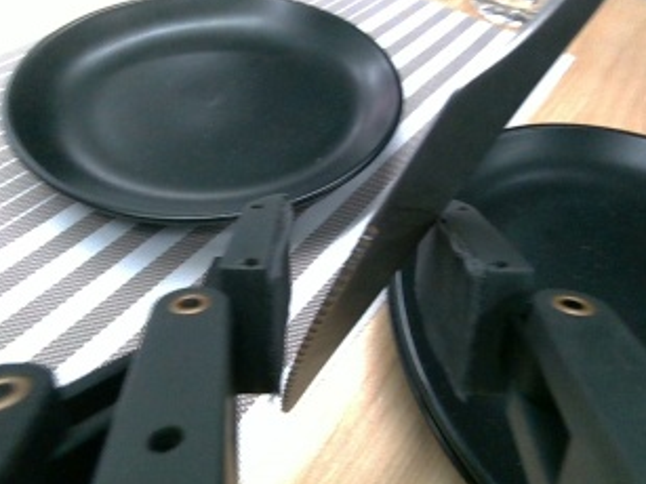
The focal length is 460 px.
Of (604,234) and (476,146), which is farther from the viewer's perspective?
(604,234)

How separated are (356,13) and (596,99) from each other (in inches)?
7.61

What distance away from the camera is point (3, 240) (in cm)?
20.9

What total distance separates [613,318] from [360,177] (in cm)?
18.9

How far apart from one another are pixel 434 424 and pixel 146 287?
5.13 inches

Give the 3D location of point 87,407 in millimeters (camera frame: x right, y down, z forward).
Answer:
(-35, 25, 68)

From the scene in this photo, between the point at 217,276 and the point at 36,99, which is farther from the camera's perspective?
the point at 36,99

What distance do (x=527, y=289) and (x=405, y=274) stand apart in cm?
9.2

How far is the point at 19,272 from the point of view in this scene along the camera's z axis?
0.653ft

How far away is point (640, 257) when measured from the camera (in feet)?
0.682

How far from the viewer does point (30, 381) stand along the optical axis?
2.38 inches

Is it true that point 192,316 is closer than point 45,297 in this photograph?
Yes

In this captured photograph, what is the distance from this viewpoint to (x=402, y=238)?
3.52 inches

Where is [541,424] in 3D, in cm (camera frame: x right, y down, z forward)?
(3.3, 2.7, 6.8)

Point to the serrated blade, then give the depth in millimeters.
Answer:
[449,154], 79 millimeters

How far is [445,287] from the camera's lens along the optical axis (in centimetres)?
8.8

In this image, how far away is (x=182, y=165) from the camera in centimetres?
23.4

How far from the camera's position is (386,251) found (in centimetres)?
8.8
